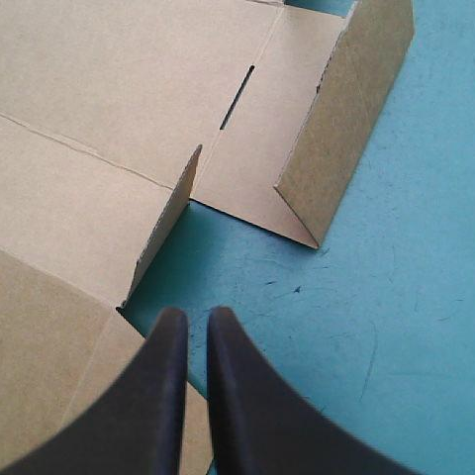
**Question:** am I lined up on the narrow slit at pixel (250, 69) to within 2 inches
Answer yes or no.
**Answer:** no

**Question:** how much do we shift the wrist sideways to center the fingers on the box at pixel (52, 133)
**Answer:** left: 4.5 inches

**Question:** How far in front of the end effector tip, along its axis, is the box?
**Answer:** roughly 12.0 inches

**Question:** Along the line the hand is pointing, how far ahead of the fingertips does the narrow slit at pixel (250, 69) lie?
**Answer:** roughly 12.2 inches

